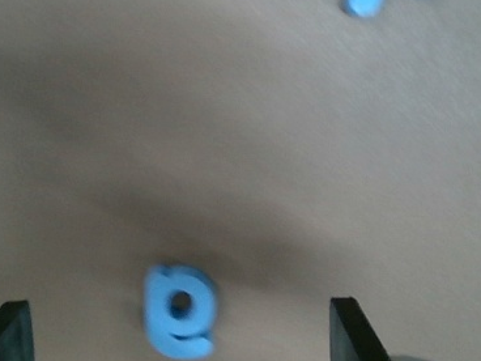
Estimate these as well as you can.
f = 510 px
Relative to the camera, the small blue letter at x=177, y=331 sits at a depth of 7 inches.
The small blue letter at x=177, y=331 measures 1 inch across.
